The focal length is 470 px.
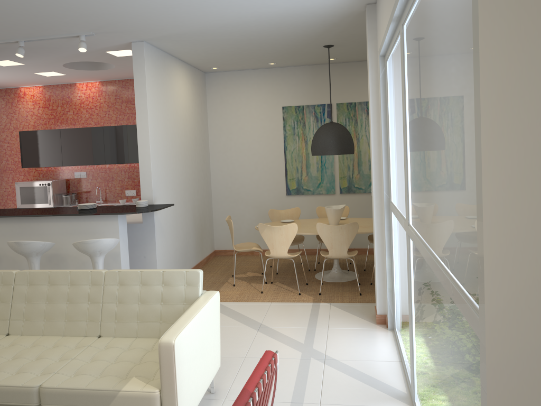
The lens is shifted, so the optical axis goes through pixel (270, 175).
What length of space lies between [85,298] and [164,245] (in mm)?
2378

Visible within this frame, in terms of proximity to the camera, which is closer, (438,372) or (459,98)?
(459,98)

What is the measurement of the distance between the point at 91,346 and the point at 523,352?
3.19 metres

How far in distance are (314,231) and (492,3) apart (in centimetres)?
516

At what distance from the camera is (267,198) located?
8.04 meters

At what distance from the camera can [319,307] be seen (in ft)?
17.4

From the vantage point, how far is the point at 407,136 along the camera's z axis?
10.2 ft

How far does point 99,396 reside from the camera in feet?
9.13

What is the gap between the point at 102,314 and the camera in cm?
360

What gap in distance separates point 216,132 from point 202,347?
530 centimetres

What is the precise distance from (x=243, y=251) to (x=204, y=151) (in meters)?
2.20

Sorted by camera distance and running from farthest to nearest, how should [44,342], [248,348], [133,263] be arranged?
1. [133,263]
2. [248,348]
3. [44,342]

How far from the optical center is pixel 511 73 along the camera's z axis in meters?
0.94

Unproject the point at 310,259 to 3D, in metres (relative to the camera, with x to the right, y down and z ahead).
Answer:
(0.65, 1.38, 7.63)

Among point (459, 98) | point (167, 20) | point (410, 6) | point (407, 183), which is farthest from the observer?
point (167, 20)

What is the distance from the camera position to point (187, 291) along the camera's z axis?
3.53m

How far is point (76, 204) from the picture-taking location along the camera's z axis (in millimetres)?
8421

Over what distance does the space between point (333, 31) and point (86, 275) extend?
3.86m

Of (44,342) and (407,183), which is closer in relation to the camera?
(407,183)

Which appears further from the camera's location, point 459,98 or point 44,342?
point 44,342

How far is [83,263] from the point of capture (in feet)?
17.2

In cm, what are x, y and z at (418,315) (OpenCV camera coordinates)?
(92, 87, 291)

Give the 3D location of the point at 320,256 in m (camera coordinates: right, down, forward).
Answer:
(0.84, 1.36, 7.86)
